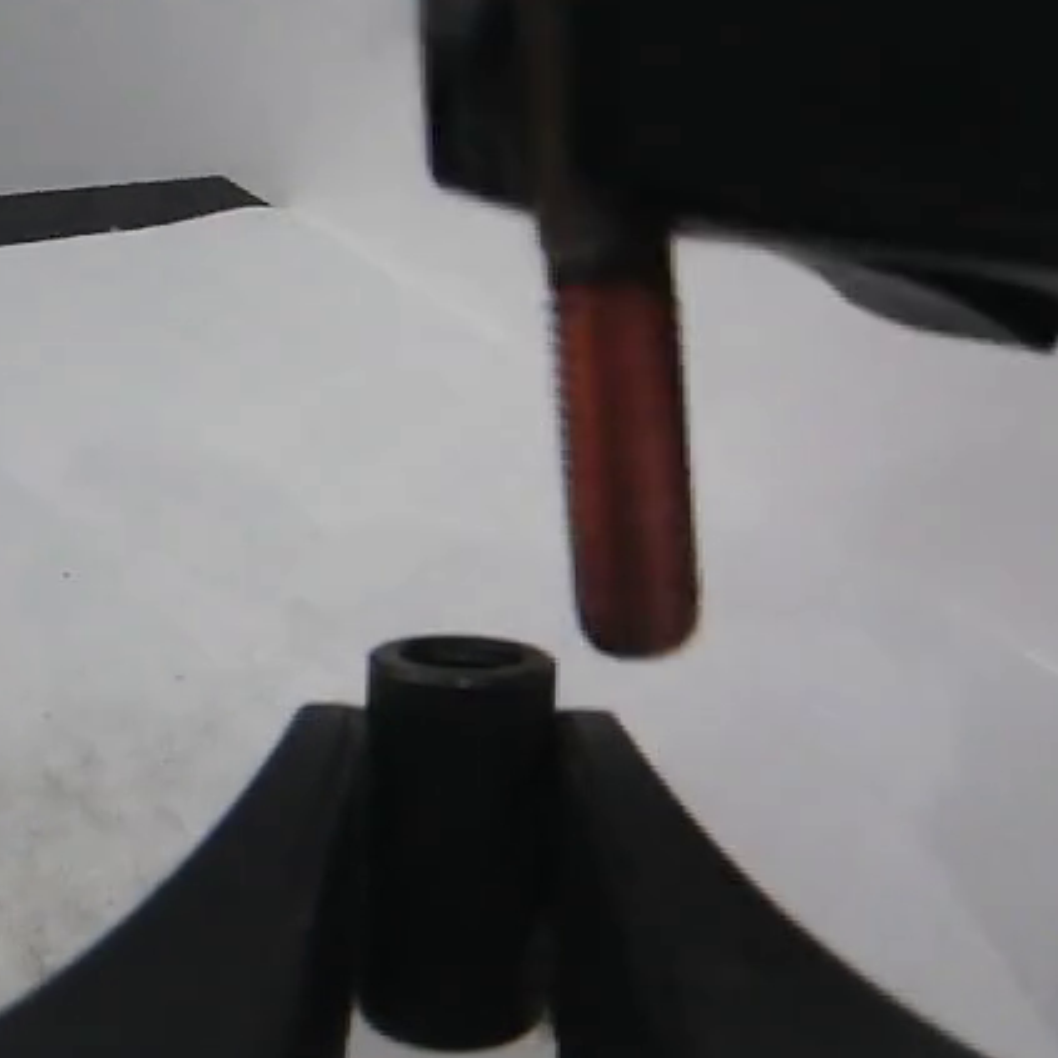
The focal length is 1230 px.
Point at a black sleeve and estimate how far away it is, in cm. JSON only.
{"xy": [458, 854], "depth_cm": 10.5}
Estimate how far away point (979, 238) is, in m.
0.084
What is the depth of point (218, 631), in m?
0.447
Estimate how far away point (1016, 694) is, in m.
0.621
